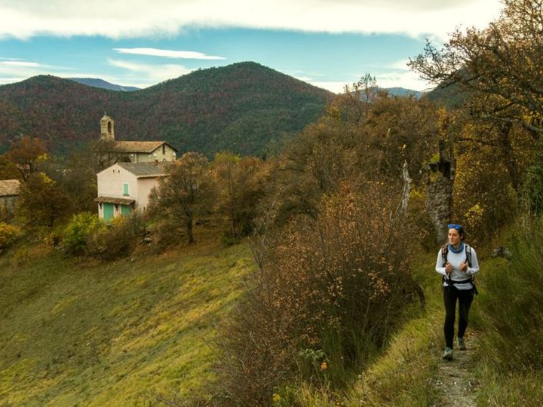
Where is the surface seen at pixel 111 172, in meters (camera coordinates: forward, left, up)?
(42.02, 16.63, 3.25)

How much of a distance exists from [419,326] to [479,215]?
507 cm

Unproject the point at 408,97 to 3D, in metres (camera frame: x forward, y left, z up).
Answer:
(34.56, -11.45, 8.87)

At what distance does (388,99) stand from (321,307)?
2925 cm

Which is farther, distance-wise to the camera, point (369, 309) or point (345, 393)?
point (369, 309)

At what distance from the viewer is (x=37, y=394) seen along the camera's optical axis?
15.7 meters

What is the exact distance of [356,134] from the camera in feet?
81.6

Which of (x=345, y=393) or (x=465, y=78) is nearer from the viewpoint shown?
(x=345, y=393)

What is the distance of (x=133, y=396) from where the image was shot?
11.4 metres

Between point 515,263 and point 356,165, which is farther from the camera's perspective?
point 356,165

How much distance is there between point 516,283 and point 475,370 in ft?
3.84

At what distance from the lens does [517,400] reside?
12.6 feet

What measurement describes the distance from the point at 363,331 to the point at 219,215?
82.7 ft

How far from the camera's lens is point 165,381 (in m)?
11.4

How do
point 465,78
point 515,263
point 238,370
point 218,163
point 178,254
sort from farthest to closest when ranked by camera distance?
point 218,163 → point 178,254 → point 465,78 → point 238,370 → point 515,263

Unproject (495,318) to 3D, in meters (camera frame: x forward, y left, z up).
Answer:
(5.18, -2.79, -1.44)

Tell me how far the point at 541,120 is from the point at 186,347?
12540 mm

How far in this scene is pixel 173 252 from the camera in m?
31.1

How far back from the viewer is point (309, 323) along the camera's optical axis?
7.30m

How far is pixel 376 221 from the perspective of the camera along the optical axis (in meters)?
7.70

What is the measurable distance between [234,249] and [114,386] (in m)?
15.2

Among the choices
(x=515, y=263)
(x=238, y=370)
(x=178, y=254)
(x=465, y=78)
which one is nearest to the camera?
(x=515, y=263)

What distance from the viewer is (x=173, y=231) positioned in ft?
108
